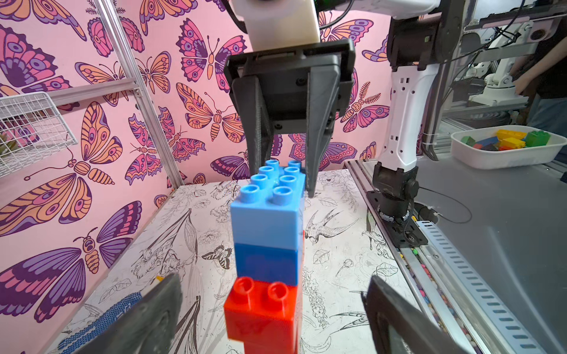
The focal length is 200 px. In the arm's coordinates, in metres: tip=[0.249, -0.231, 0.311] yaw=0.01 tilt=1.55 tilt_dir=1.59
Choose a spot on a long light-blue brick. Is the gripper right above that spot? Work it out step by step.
Long light-blue brick: at (267, 220)
Spot straight below the gripper: (275, 285)
Error right in the image ≈ 0.003 m
Error up in the image ≈ 0.006 m
Image right, in the arm's axes = (cos(yaw), sin(yaw)) = (cos(0.01), sin(0.01)) = (1.000, 0.010)
Image up, in the arm's axes = (-sin(yaw), cos(yaw)) = (-0.010, 1.000)
Move = error right × image right + error up × image up = 0.003 × (1.000, 0.010) + 0.006 × (-0.010, 1.000) = (0.003, 0.006) m
Goal = tip + move = (0.249, -0.231) + (0.003, 0.006) = (0.252, -0.225) m
Distance to move = √(0.003² + 0.006²) = 0.007 m
Lined up (within 0.02 m)? 0.007 < 0.02, so yes
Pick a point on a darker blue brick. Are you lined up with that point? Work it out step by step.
Darker blue brick: at (267, 263)
Spot straight below the gripper: (275, 285)
Error right in the image ≈ -0.001 m
Error up in the image ≈ 0.001 m
Image right, in the arm's axes = (cos(yaw), sin(yaw)) = (cos(0.01), sin(0.01)) = (1.000, 0.010)
Image up, in the arm's axes = (-sin(yaw), cos(yaw)) = (-0.010, 1.000)
Move = error right × image right + error up × image up = -0.001 × (1.000, 0.010) + 0.001 × (-0.010, 1.000) = (-0.001, 0.001) m
Goal = tip + move = (0.249, -0.231) + (-0.001, 0.001) = (0.248, -0.230) m
Distance to move = √((-0.001)² + 0.001²) = 0.001 m
Lined up (within 0.02 m)? 0.001 < 0.02, so yes
